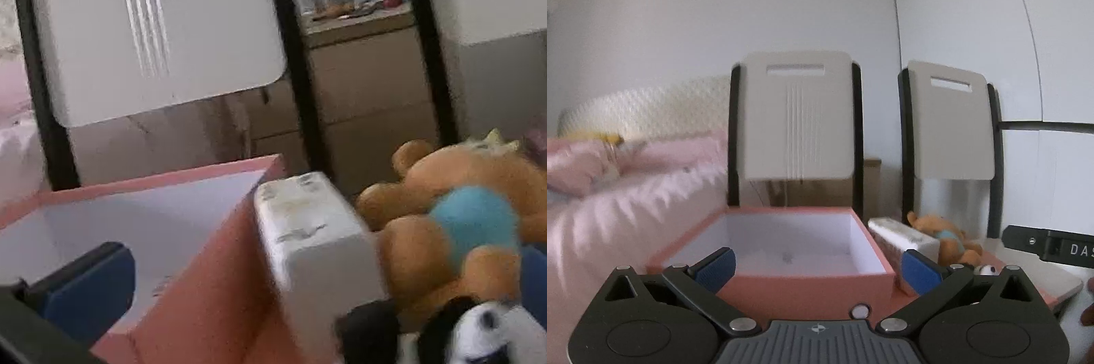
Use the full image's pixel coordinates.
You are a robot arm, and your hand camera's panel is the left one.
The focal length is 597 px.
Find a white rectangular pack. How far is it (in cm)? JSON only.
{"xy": [316, 270], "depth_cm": 32.0}
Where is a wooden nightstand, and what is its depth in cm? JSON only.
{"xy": [359, 78], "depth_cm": 107.4}
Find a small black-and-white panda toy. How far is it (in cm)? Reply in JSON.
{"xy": [457, 351], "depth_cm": 25.3}
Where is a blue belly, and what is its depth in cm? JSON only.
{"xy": [463, 222], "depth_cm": 35.9}
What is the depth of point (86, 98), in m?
0.654
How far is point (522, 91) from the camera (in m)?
1.468
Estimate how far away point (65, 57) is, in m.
0.653
